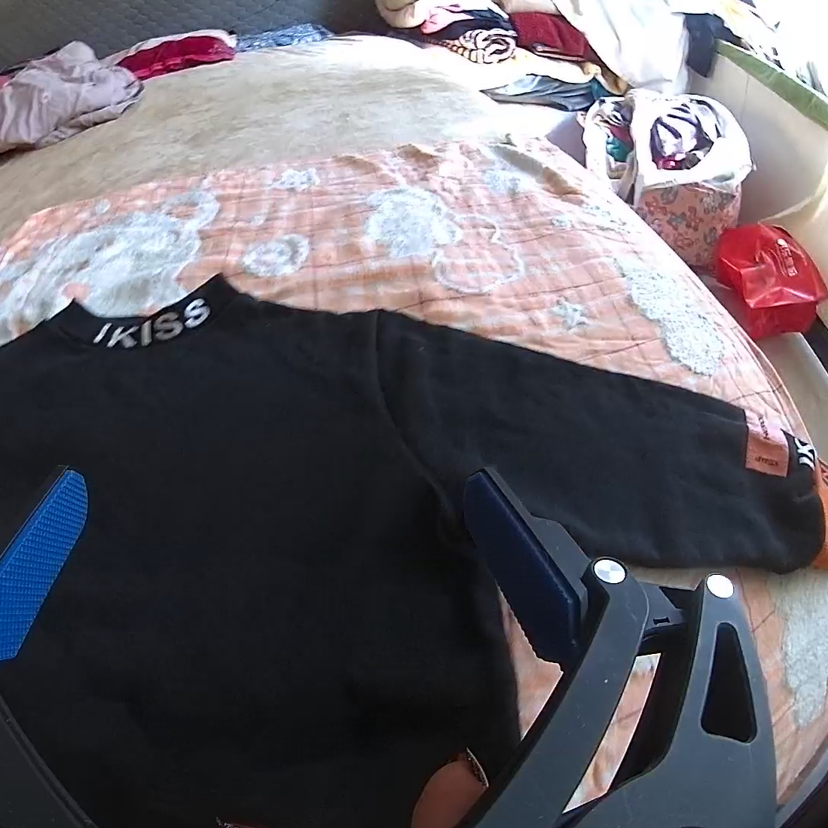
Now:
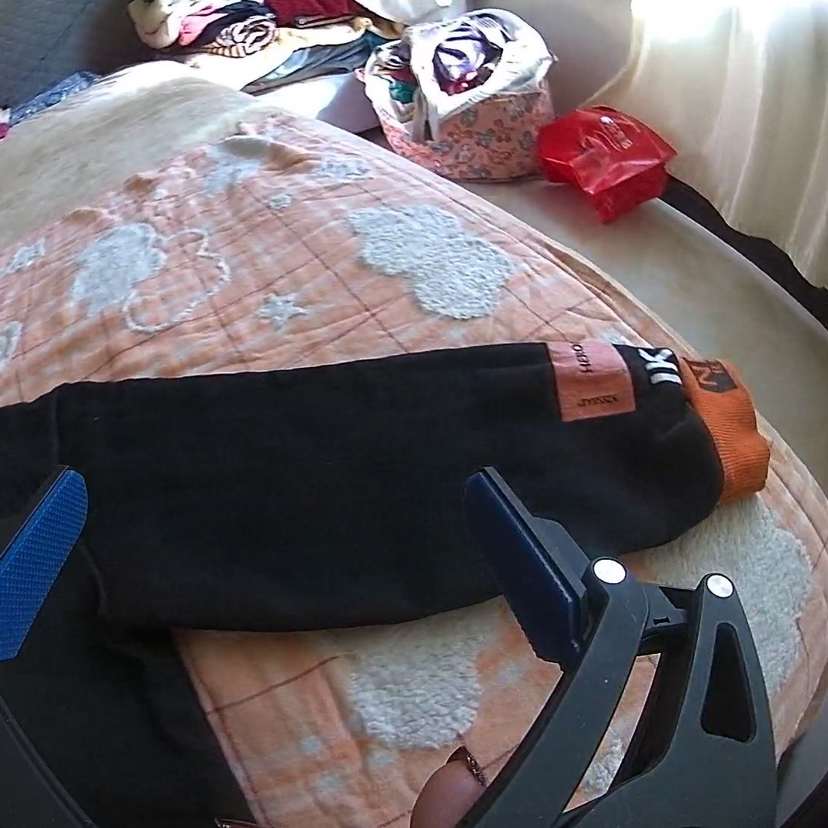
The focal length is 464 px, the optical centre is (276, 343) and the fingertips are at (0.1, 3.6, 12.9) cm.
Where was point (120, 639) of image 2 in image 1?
[452, 539]
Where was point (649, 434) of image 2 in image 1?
[790, 495]
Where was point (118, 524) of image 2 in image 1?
[443, 444]
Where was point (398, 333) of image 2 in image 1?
[654, 365]
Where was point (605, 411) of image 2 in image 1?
[769, 470]
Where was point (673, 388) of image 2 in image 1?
[809, 471]
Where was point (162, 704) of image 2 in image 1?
[481, 600]
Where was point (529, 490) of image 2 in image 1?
[723, 503]
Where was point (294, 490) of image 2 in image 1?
[587, 455]
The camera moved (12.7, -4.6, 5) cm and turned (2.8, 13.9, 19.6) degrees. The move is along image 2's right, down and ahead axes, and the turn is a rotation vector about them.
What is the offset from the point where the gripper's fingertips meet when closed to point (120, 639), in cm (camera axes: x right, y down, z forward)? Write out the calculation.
In image 1: (452, 539)
Lens distortion: too large to triangulate
Estimated depth ~ 15.6 cm
Right of the camera ~ -6.5 cm
Down from the camera ~ 12.3 cm
From the fingertips = (right, down, depth) - fingertips = (-6.5, 12.3, 15.6) - (0.1, 3.6, 12.9) = (-6.6, 8.7, 2.7) cm
Would closing now pinch that exact spot? no
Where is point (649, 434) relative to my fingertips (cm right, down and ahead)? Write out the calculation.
In image 1: (790, 495)
Lens distortion: too large to triangulate
Estimated depth ~ 16.0 cm
Right of the camera ~ 17.3 cm
Down from the camera ~ 4.2 cm
From the fingertips = (right, down, depth) - fingertips = (17.3, 4.2, 16.0) - (0.1, 3.6, 12.9) = (17.2, 0.6, 3.1) cm
Would closing now pinch that exact spot? no
